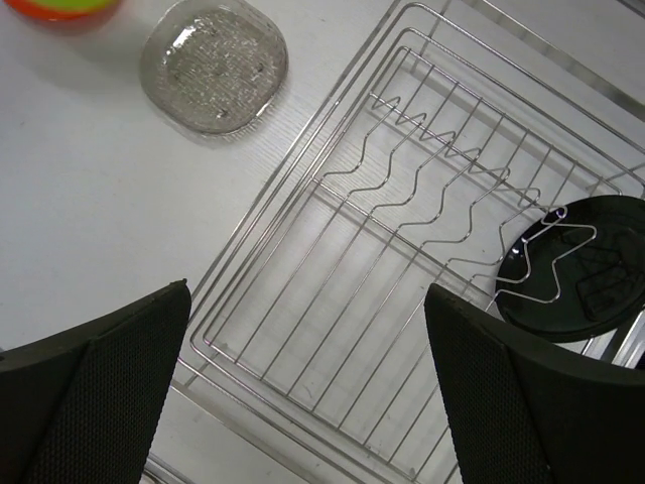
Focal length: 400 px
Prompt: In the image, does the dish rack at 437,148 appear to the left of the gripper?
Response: No

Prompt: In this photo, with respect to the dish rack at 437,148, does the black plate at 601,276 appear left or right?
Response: Right

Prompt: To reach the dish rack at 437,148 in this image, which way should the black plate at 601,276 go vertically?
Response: Up

